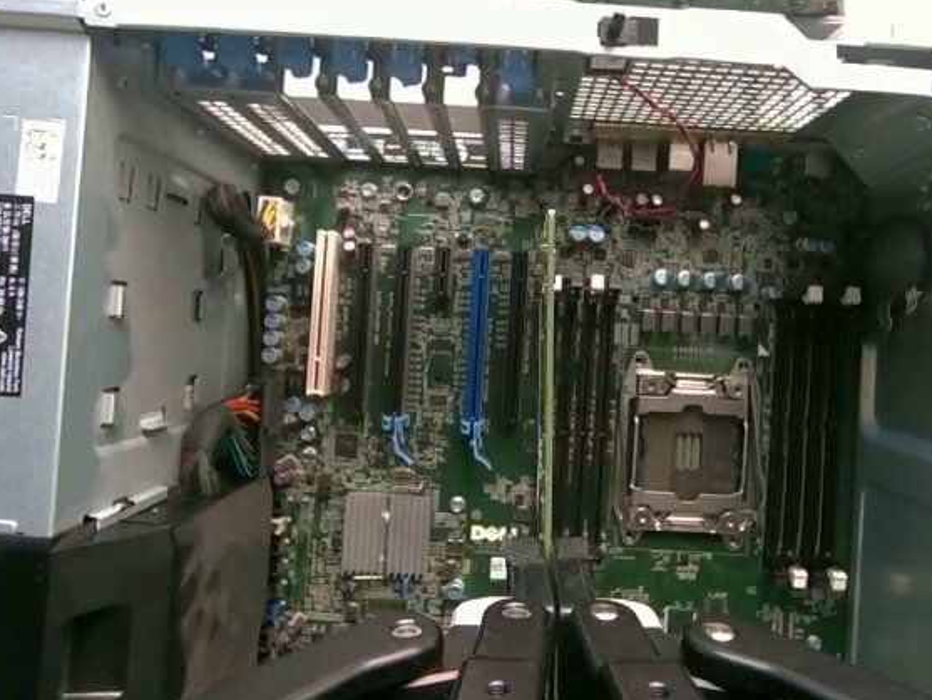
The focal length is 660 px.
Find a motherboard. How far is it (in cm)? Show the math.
Location: (573, 350)
Edges: (285, 400), (854, 398)
Size in the image = √((854 - 285)² + (400 - 398)²) = 569 px
Actual size ≈ 30.4 cm
Depth = focal length × actual size / size in the image = 660 × 30.4 / 569 = 35.3 cm
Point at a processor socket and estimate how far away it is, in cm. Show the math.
Location: (688, 454)
Edges: (684, 531), (689, 374)
Size in the image = √((689 - 684)² + (531 - 374)²) = 157 px
Actual size ≈ 8.3 cm
Depth = focal length × actual size / size in the image = 660 × 8.3 / 157 = 34.9 cm
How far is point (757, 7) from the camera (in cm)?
32.3
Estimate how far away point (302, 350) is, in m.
0.353
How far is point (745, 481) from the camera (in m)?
0.348
